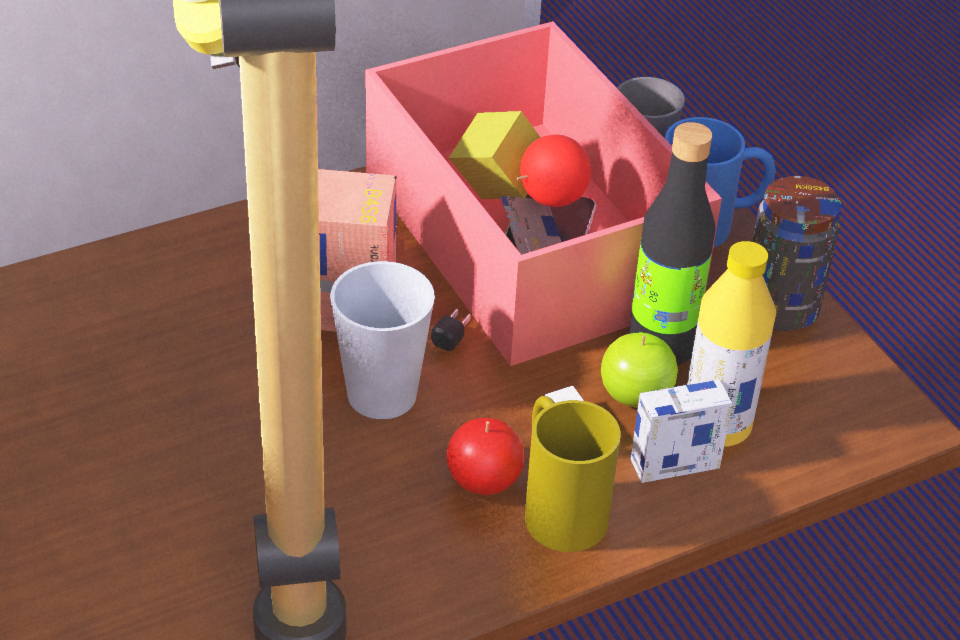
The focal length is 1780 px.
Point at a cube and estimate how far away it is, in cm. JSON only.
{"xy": [495, 153], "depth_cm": 160.3}
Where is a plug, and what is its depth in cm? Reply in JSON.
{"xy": [448, 331], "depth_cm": 153.8}
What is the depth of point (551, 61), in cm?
173.9
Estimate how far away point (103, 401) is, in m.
1.492
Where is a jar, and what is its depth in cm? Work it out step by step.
Pixel: (797, 246)
Opposite edges: (776, 329), (807, 177)
Span in pixels = √((807 - 776)² + (329 - 177)²) = 155 px
True span ≈ 13.9 cm
Distance from the camera = focal length · true span / span in pixels = 1780 · 13.9 / 155 = 159.6 cm
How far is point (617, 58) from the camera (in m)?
3.152
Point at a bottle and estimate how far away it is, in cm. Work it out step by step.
Pixel: (676, 247)
Opposite edges: (642, 236), (711, 248)
Span in pixels = √((711 - 642)² + (248 - 236)²) = 70 px
True span ≈ 5.8 cm
Distance from the camera = focal length · true span / span in pixels = 1780 · 5.8 / 70 = 147.5 cm
